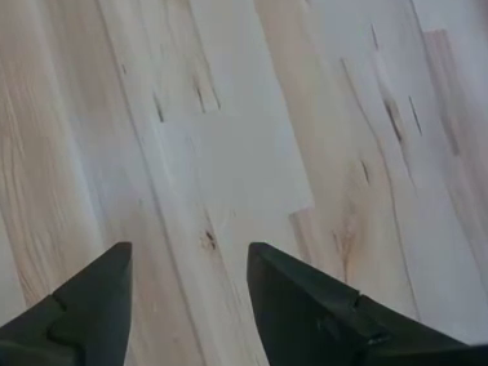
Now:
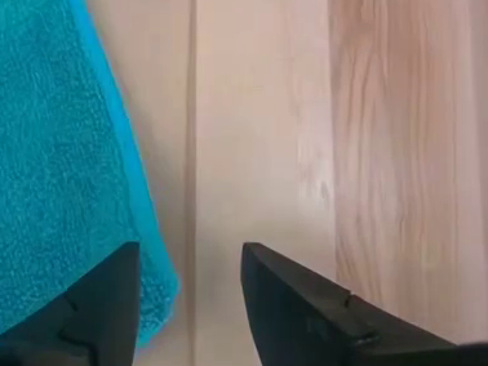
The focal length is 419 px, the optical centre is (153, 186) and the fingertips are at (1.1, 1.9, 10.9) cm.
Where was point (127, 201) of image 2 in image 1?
out of view
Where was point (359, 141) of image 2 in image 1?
[18, 207]
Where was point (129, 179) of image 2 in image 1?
out of view
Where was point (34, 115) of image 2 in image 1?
out of view
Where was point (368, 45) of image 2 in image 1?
[9, 142]
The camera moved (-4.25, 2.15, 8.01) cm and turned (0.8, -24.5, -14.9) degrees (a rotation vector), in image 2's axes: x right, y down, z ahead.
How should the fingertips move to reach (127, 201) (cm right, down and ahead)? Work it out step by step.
Same point in image 1: out of view, so can't triangulate
Depth ~ 12.9 cm
Right of the camera = (x - centre x) * depth / focal length = (127 - 153) * 12.9 / 419 = -0.8 cm
Down from the camera = (y - centre y) * depth / focal length = (201 - 186) * 12.9 / 419 = 0.5 cm
Offset = (right, down, depth) - fingertips = (-0.8, 0.5, 12.9) - (1.1, 1.9, 10.9) = (-1.9, -1.4, 2.0) cm
Is that point where the fingertips would close? no
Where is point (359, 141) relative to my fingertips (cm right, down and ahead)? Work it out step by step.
Same point in image 1: (18, 207)
Lens distortion: small
Corrected for the turn = (18, 207) rotated by (-0.8, 24.5, 14.9) degrees = (198, 201)
Shift in x = 198 - 359 = -161 px
Pixels from centre = 198 - 153 = 45 px
Depth = (focal length * move right - pixels from centre * move ahead) / shift = (419 * (-4.25) - 45 * 8.01) / (-161) = (-1780.75 - 360.45) / (-161) = -2141.2 / (-161) = 13.3 cm
Right of the camera = (x - centre x) * depth / focal length = (359 - 153) * 13.3 / 419 = 6.5 cm
Down from the camera = (y - centre y) * depth / focal length = (141 - 186) * 13.3 / 419 = -1.4 cm
Offset = (right, down, depth) - fingertips = (6.5, -1.4, 13.3) - (1.1, 1.9, 10.9) = (5.4, -3.3, 2.4) cm
Is that point where the fingertips would close? no
